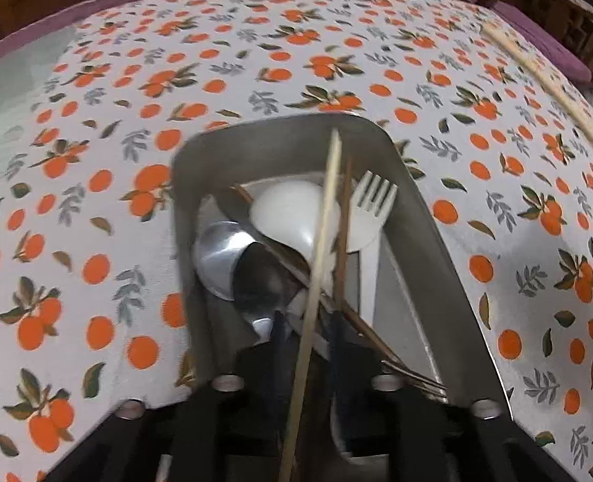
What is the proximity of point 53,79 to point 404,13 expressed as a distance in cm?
51.4

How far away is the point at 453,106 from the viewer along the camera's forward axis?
11.19 inches

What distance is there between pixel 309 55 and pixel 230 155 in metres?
0.19

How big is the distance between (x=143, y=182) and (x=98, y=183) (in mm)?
41

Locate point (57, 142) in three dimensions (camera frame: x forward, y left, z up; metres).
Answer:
(0.233, 0.224, 0.091)

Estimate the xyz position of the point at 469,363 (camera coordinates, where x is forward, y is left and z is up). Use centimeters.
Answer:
(13.8, -8.6, -6.2)

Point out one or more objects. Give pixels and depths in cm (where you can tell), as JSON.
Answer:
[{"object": "white fork", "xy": [374, 203], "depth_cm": 18.8}, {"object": "metal fork", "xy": [419, 380]}, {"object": "white spoon", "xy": [287, 208], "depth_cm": 18.1}, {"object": "metal spoon", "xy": [224, 256], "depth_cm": 16.5}, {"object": "pale chopstick", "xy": [319, 261], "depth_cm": 16.1}, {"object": "metal tray", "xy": [256, 134], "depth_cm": 18.2}]

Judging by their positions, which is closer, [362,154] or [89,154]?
[362,154]

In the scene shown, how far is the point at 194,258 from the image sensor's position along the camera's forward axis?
0.553 ft

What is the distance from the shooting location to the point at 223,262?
165mm

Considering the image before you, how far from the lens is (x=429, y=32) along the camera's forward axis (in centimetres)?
37.2

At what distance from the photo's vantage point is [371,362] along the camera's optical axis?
0.09m

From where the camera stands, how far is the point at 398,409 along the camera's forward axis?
65 mm

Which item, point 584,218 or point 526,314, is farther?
point 584,218

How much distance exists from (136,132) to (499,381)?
11.87 inches

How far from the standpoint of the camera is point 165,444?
0.219ft

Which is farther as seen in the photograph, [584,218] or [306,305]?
[584,218]

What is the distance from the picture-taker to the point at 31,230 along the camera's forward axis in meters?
0.19
